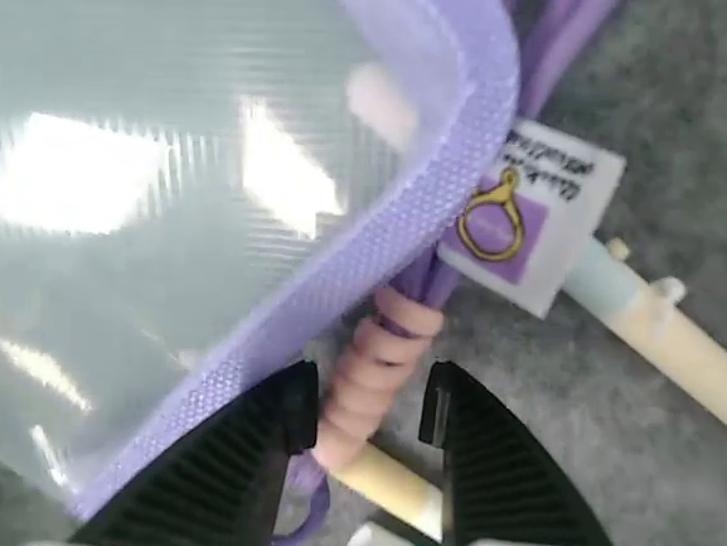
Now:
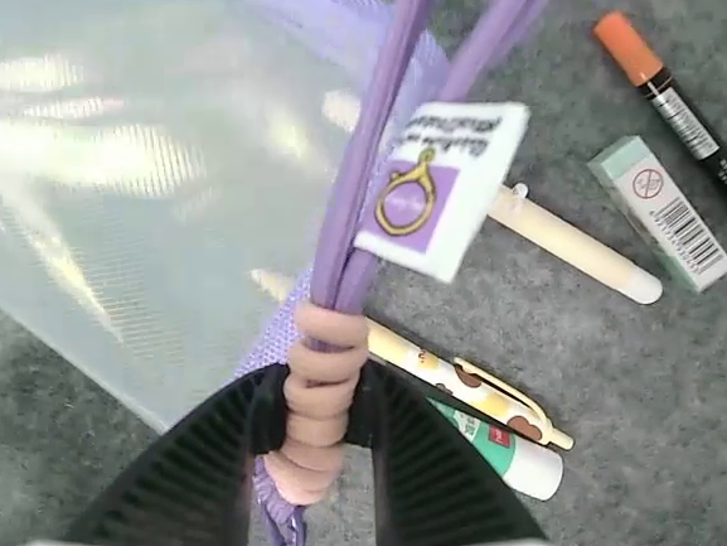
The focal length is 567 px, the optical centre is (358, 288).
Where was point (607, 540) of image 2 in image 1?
out of view
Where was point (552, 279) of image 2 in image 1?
[668, 423]
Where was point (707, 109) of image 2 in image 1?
out of view
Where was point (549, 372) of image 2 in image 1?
[629, 544]
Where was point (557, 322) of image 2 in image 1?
[657, 483]
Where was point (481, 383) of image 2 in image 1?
out of view
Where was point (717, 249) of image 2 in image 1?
out of view
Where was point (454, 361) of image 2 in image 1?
hidden
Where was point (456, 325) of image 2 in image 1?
hidden
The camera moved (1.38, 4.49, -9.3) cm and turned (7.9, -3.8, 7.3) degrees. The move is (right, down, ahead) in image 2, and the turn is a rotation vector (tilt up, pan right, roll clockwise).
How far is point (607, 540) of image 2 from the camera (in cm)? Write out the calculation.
Match in image 1: out of view, so can't triangulate
Depth ≈ 24.5 cm
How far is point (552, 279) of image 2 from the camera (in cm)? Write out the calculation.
Match in image 1: (668, 423)
Lens distortion: small
Without the rotation = (668, 423) rotated by (-7.9, 3.8, -7.3) degrees = (754, 469)
Parallax in x = 754 - 552 = 202 px
Pixels from centre = 754 - 358 = 396 px
Depth = (focal length × move right - pixels from centre × move ahead) / parallax = (567 × 1.38 - 396 × (-9.3)) / 202 = (782.46 - (-3682.8)) / 202 = 4465.26 / 202 = 22.1 cm
